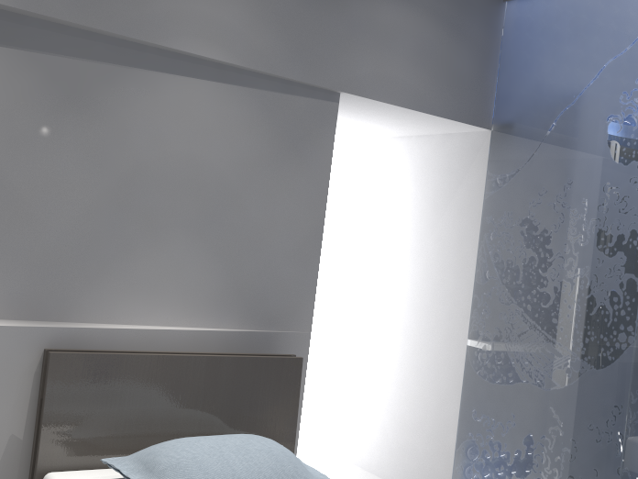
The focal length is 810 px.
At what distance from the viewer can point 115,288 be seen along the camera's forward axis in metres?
3.22

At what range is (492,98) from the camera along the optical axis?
4.21 meters

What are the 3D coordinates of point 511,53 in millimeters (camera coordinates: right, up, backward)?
(994, 956, -4115)

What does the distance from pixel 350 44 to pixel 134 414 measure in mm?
1849

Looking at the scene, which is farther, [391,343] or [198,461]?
[391,343]

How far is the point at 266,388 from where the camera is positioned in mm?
3345

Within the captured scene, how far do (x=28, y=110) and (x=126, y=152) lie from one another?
0.38 metres

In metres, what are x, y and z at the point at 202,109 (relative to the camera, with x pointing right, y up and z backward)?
(-0.48, 0.53, -3.36)

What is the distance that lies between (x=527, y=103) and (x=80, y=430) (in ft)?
8.33

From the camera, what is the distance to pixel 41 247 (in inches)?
121

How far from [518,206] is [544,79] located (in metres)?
0.64

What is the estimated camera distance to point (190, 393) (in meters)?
3.17

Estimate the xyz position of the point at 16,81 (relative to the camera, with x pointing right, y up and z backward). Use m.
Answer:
(-1.09, 0.57, -2.98)

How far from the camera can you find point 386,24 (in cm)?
379

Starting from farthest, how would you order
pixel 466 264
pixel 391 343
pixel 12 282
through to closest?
pixel 391 343
pixel 466 264
pixel 12 282

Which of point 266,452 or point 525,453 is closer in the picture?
point 266,452

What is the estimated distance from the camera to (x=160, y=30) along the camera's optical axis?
3.19 metres

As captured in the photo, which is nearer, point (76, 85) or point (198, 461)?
point (198, 461)

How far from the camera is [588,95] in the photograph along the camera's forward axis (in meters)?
3.67

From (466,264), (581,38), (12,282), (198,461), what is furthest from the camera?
(466,264)

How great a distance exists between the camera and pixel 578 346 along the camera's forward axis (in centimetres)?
358

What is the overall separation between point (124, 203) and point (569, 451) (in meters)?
2.19

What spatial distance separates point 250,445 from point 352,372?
7.27 ft
